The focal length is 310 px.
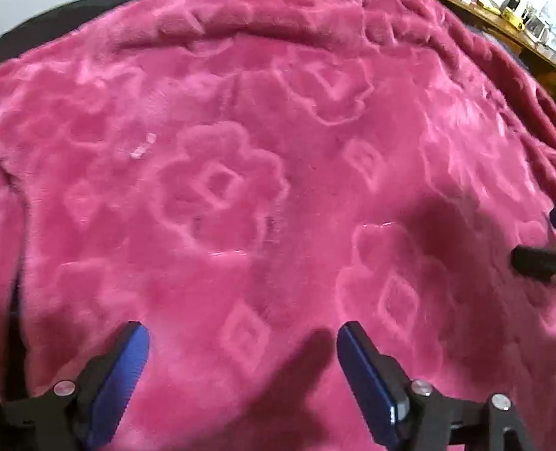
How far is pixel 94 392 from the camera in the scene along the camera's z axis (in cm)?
6.4

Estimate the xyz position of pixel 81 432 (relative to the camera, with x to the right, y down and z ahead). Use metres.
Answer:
(-0.047, 0.051, 0.051)

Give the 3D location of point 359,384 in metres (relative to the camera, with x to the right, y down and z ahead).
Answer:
(0.029, 0.053, 0.091)

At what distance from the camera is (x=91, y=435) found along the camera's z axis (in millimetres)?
53

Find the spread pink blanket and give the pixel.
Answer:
(229,183)

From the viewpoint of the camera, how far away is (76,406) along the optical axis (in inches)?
2.30

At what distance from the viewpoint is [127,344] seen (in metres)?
0.090

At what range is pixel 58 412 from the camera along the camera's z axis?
5.2 centimetres

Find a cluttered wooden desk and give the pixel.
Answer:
(491, 13)

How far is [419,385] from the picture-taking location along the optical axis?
0.076 meters

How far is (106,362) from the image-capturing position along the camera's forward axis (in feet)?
0.258

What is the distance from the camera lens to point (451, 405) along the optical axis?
6.6 centimetres
